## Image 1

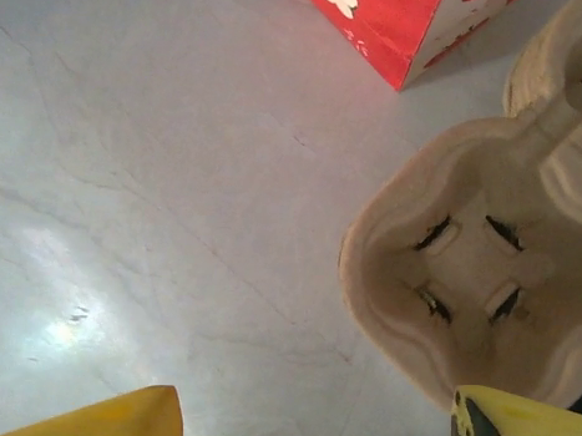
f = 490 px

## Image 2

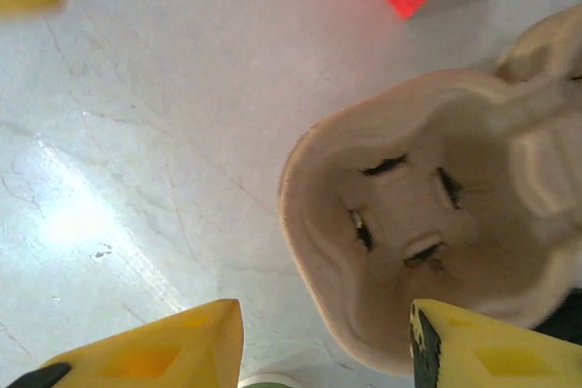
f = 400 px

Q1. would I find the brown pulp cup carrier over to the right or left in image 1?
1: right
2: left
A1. 1

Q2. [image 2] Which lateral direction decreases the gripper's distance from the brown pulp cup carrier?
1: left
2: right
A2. 2

